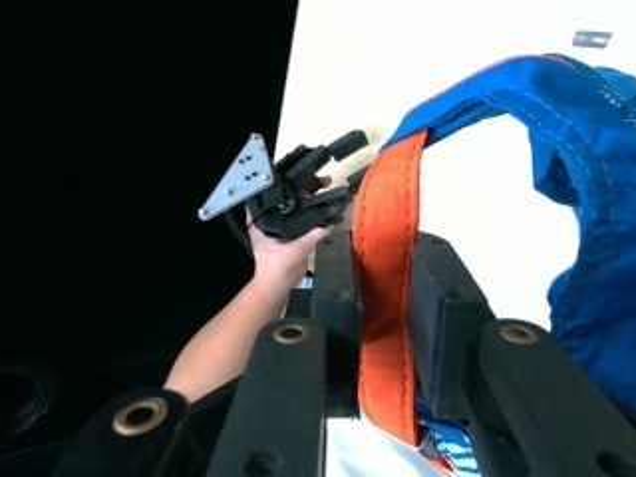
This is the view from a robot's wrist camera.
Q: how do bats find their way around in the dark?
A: many bats use echolocation, making calls and listening for the echoes.
Q: If I drew a straight line from pixel (32, 446) to the orange strap at (388, 289), how long would it be in mm?
A: 1511
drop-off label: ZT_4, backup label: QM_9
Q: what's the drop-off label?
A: ZT_4
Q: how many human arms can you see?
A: there's one arm in view.
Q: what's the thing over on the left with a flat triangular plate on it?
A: it's a black hand-held gripper that someone is holding.
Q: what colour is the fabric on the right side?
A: bright blue
